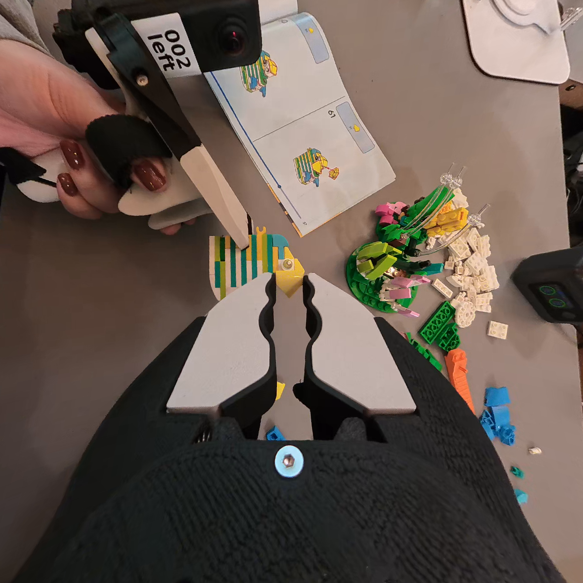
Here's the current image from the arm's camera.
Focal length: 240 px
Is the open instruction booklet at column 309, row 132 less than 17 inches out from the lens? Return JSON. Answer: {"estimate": true}
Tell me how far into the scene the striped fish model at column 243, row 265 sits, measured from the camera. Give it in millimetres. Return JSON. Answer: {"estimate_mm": 148}
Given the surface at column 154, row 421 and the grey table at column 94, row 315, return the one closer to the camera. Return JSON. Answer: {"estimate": "surface at column 154, row 421"}
